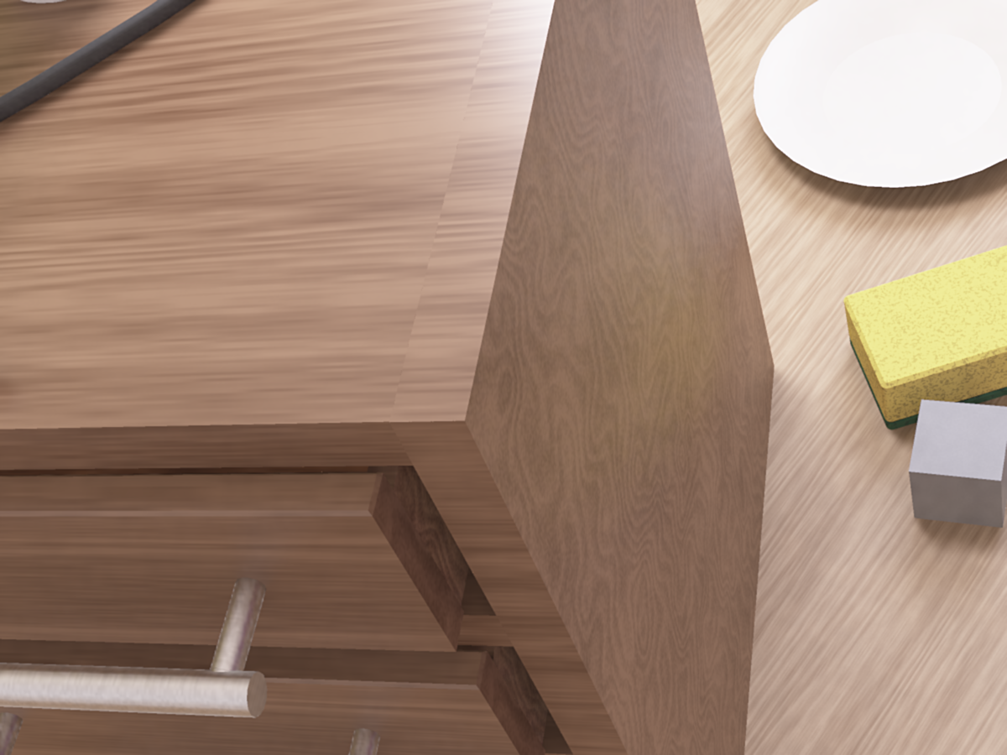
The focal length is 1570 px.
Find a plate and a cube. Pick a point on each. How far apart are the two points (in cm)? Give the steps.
Plate: pixel (889, 89), depth ~ 89.7 cm
Cube: pixel (960, 463), depth ~ 69.8 cm
Gap across the image ~ 20.4 cm
Depth gap = 89.7 - 69.8 = 19.9 cm
Total distance = sqrt(gap across the image**2 + depth gap**2) = sqrt(20.4**2 + 19.9**2) = 28.5 cm
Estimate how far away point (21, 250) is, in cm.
42.0
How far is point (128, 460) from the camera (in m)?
0.38
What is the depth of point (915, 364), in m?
0.74
